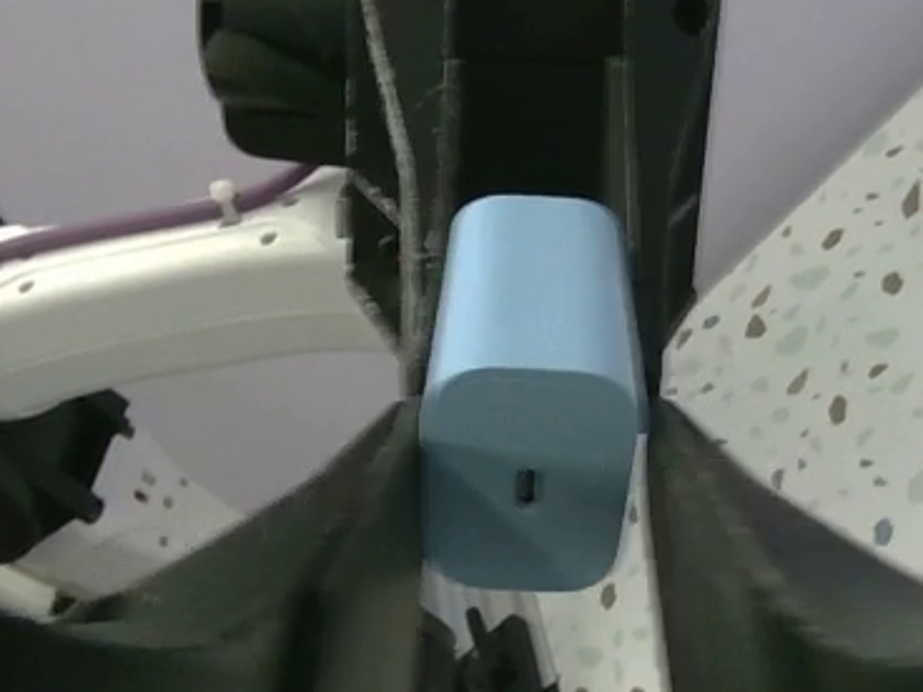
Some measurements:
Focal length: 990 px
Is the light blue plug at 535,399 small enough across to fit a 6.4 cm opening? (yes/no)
Yes

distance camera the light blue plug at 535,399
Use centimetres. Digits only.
12.1

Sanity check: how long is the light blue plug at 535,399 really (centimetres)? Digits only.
5.7

